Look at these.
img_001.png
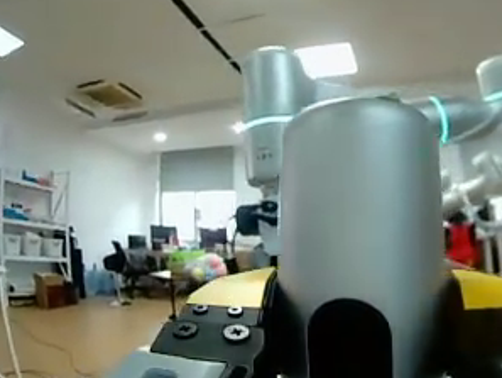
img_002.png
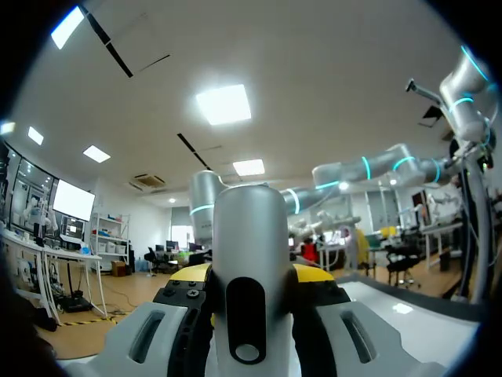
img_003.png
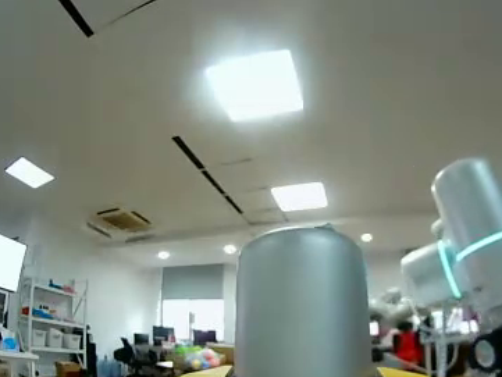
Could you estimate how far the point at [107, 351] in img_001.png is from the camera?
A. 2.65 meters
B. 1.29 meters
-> A. 2.65 meters
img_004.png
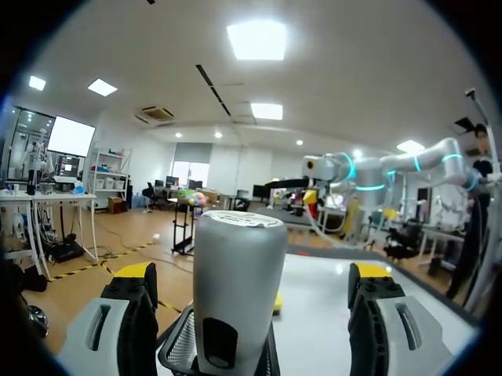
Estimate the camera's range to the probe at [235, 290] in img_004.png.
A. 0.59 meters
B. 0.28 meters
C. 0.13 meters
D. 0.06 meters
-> D. 0.06 meters
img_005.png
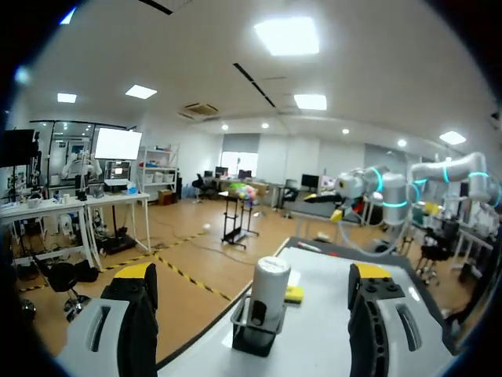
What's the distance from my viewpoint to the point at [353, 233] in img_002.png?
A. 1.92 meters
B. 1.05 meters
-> A. 1.92 meters
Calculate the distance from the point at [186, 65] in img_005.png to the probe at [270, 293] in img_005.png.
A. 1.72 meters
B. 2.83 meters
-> B. 2.83 meters
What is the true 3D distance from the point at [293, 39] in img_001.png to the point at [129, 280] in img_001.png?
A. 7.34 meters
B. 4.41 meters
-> B. 4.41 meters
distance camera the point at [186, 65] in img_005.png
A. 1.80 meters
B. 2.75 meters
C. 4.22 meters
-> A. 1.80 meters
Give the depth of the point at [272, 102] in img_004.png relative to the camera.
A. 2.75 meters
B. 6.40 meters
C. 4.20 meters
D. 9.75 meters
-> A. 2.75 meters
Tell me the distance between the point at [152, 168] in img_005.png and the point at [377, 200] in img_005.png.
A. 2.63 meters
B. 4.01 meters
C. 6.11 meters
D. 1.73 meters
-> C. 6.11 meters
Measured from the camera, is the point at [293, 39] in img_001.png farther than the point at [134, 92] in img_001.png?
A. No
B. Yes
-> A. No
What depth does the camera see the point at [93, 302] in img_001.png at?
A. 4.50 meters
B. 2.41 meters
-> A. 4.50 meters
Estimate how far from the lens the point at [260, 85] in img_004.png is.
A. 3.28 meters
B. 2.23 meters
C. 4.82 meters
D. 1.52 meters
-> B. 2.23 meters
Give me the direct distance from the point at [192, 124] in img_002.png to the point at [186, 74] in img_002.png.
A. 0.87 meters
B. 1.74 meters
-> A. 0.87 meters
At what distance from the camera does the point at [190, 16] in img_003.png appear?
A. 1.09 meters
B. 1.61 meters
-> B. 1.61 meters
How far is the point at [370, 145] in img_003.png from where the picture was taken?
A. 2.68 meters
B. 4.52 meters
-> A. 2.68 meters
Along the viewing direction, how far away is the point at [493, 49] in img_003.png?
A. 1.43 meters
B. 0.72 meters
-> A. 1.43 meters
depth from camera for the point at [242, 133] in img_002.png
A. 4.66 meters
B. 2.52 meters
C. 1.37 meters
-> B. 2.52 meters
